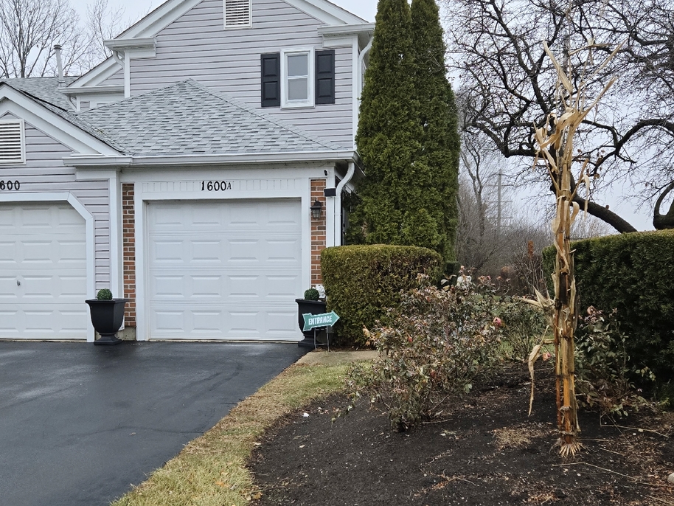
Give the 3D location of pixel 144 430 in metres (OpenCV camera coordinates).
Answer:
(-1.64, 1.51, 5.18)

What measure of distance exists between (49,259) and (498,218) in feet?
63.0

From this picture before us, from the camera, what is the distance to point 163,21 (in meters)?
13.5

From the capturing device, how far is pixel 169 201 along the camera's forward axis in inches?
430

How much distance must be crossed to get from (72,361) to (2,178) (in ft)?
13.2

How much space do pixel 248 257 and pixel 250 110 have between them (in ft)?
12.4

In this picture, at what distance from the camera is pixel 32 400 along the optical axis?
20.5 feet

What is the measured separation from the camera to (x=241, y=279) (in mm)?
10848

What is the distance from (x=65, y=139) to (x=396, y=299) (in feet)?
20.6

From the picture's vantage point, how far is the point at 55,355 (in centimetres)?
923

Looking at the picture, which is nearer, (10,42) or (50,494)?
(50,494)

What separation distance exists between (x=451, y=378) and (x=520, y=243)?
64.3 feet

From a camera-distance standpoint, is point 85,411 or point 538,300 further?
point 85,411

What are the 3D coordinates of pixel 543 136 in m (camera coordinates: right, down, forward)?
(1.10, -0.62, 3.53)

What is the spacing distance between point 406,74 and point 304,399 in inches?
305

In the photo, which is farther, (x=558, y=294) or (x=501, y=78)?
(x=501, y=78)

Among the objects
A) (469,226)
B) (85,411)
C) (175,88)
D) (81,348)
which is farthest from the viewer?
(469,226)

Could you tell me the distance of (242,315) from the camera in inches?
429

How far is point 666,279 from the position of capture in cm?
386

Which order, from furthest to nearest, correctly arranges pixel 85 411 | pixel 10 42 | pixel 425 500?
1. pixel 10 42
2. pixel 85 411
3. pixel 425 500

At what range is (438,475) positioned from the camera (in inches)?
128

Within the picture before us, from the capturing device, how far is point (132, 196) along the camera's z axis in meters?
10.9

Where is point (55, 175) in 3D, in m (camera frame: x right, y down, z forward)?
(-4.89, -1.36, 10.68)
